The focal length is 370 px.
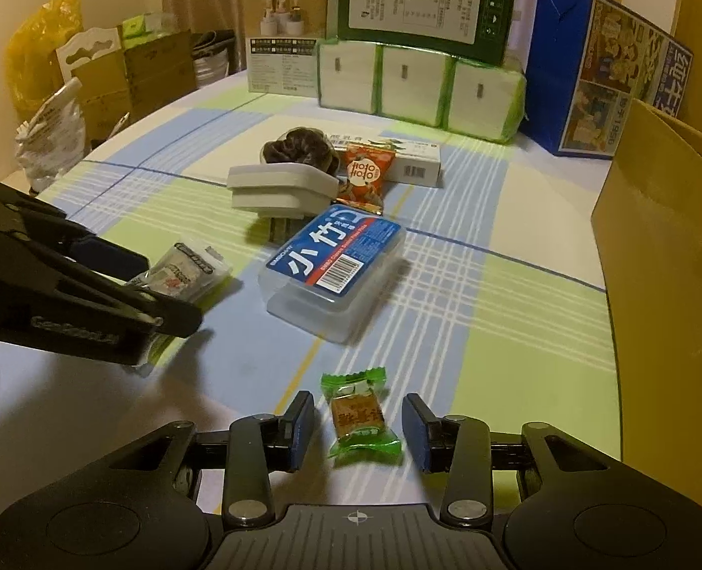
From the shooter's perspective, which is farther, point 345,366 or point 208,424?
point 345,366

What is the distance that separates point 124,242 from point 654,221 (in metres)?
0.370

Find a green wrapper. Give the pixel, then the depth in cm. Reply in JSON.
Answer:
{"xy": [362, 419], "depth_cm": 14.5}

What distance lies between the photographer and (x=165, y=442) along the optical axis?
0.253 feet

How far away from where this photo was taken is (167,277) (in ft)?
0.621

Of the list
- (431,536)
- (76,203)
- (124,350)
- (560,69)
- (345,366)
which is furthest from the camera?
(560,69)

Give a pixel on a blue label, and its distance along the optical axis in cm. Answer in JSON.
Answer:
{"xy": [335, 271], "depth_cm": 19.1}

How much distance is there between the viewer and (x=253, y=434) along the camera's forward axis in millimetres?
87

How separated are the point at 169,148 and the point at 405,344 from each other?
1.166 feet

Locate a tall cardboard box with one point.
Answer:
(678, 246)

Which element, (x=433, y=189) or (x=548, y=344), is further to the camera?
(x=433, y=189)

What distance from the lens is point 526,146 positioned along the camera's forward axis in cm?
40.8

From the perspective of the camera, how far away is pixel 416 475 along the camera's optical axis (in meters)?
0.145

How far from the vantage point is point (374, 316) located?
0.211m

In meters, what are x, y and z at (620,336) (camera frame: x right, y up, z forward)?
(0.169, -0.029, 0.190)

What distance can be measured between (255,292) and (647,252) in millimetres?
241

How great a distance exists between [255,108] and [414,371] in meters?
0.427

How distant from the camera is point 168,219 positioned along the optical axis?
10.96 inches

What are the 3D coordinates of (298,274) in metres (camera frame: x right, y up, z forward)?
(-0.026, 0.005, 0.189)

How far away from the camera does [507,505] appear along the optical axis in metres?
0.128
